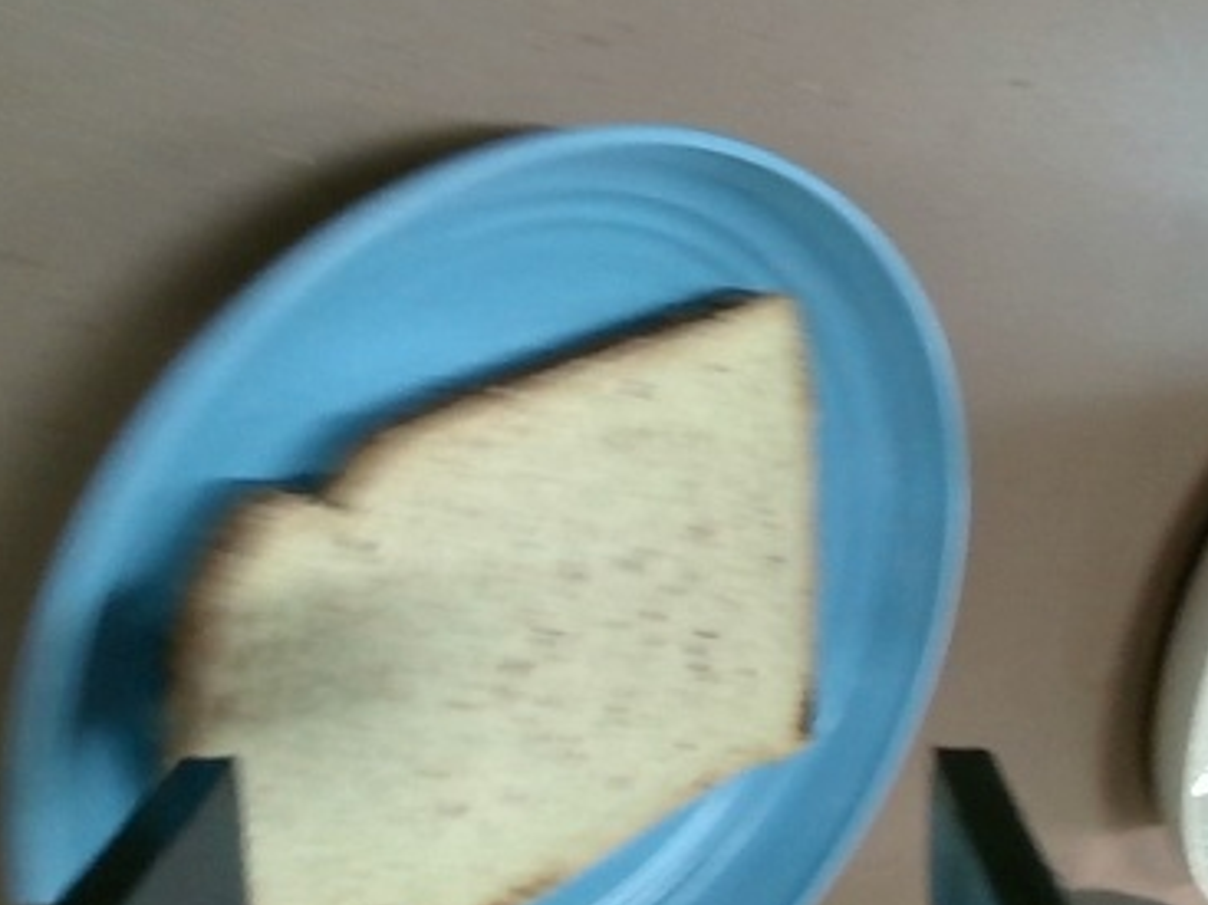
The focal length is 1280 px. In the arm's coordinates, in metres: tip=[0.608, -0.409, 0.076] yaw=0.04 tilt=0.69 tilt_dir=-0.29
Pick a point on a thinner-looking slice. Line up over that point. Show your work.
Thinner-looking slice: at (475, 659)
Going straight down, the gripper lands at: (368, 596)
Error right in the image ≈ 0.019 m
Error up in the image ≈ -0.020 m
Image right, in the arm's axes = (cos(yaw), sin(yaw)) = (cos(0.04), sin(0.04)) = (0.999, 0.040)
Image up, in the arm's axes = (-sin(yaw), cos(yaw)) = (-0.040, 0.999)
Move = error right × image right + error up × image up = 0.019 × (0.999, 0.040) + (-0.020) × (-0.040, 0.999) = (0.020, -0.019) m
New position = tip + move = (0.608, -0.409) + (0.020, -0.019) = (0.628, -0.428) m
Distance to move = √(0.020² + (-0.019)²) = 0.028 m
Already lined up (within 0.02 m)? 0.028 ≥ 0.02, so no
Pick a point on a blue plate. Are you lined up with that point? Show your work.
Blue plate: at (518, 248)
Going straight down, the gripper lands at: (368, 596)
Error right in the image ≈ 0.038 m
Error up in the image ≈ 0.052 m
Image right, in the arm's axes = (cos(yaw), sin(yaw)) = (cos(0.04), sin(0.04)) = (0.999, 0.040)
Image up, in the arm's axes = (-sin(yaw), cos(yaw)) = (-0.040, 0.999)
Move = error right × image right + error up × image up = 0.038 × (0.999, 0.040) + 0.052 × (-0.040, 0.999) = (0.036, 0.053) m
New position = tip + move = (0.608, -0.409) + (0.036, 0.053) = (0.644, -0.356) m
Distance to move = √(0.036² + 0.053²) = 0.064 m
Lined up (within 0.02 m)? 0.064 ≥ 0.02, so no
